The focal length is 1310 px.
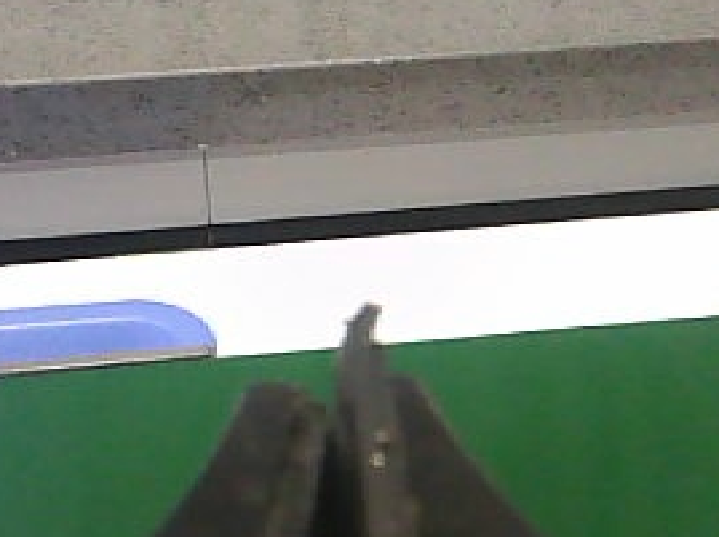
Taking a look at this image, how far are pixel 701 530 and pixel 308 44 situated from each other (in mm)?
308

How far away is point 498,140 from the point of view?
2.031ft

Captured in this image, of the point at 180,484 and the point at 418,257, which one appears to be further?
the point at 418,257

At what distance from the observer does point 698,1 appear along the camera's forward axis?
2.063 feet

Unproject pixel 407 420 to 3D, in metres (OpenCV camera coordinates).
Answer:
(0.004, 0.012, 0.105)

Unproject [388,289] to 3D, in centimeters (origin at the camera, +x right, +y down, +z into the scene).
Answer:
(1.3, 1.0, 59.7)

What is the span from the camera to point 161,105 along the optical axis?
1.913ft

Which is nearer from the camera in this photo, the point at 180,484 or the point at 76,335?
the point at 180,484

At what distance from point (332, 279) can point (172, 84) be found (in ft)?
0.380

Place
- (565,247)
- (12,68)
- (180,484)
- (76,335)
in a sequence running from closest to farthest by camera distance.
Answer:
(180,484)
(76,335)
(12,68)
(565,247)

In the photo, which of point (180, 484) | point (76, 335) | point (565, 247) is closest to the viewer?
point (180, 484)

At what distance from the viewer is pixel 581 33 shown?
0.604 metres

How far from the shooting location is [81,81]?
1.874 ft

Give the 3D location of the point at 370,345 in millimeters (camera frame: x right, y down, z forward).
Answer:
(1, 7, 125)

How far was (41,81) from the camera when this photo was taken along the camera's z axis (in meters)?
0.571

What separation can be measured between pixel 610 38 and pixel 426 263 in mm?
134

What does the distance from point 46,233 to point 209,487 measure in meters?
0.542

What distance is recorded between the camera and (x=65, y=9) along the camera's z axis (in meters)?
0.640

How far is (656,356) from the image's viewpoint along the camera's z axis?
44.2 cm

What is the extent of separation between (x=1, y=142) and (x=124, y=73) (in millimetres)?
64

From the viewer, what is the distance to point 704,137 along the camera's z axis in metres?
0.631

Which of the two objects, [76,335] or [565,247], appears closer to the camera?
[76,335]

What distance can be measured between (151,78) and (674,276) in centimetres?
25.3
